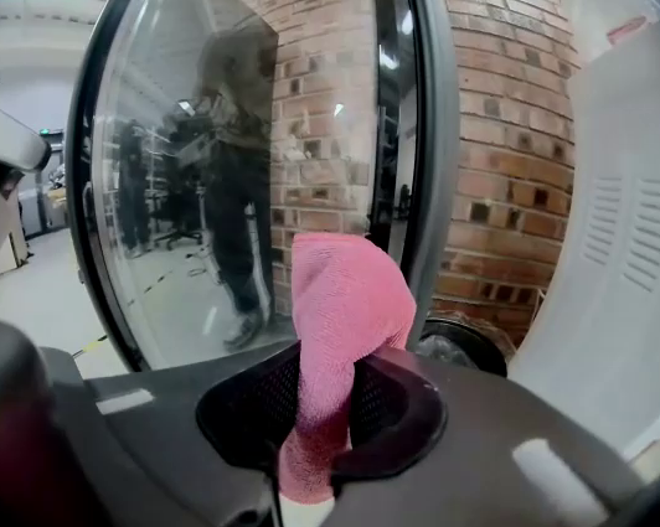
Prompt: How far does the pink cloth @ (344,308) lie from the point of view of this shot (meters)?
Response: ~0.088 meters.

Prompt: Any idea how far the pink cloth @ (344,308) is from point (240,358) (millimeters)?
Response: ~52 millimeters.

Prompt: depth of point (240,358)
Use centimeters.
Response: ~7.1 centimeters.

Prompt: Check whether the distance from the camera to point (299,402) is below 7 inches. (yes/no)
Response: Yes.

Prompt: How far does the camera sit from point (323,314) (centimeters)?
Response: ~8.9 centimeters.

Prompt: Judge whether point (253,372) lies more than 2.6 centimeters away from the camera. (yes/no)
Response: Yes.

